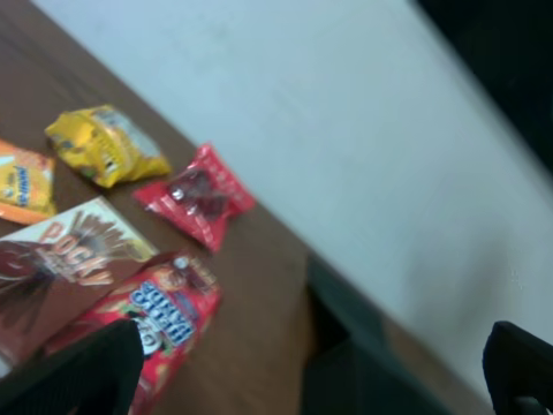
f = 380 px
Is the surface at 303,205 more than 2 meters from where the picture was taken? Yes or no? No
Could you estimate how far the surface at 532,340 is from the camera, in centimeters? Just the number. 7.5
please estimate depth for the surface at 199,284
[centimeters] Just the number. 34.9
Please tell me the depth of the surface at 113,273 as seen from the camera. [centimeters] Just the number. 31.1
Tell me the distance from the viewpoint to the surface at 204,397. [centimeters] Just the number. 33.2
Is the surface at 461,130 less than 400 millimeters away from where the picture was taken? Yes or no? No
